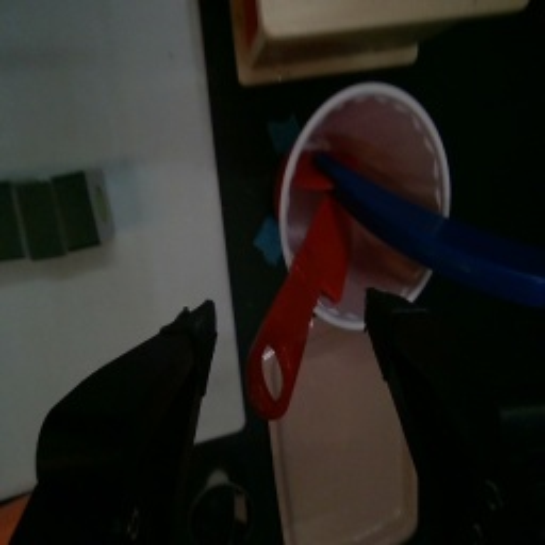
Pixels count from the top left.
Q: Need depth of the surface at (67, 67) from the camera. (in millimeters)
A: 239 millimeters or so.
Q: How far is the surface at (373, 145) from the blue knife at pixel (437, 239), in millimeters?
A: Estimated: 81 millimeters.
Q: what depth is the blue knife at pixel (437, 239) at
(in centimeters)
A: Depth: 19.1 centimeters.
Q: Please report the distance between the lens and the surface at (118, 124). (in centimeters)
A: Estimated at 25.2 centimeters.
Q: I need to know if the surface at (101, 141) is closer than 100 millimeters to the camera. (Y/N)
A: N
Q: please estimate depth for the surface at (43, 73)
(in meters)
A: I'd say 0.237 meters.
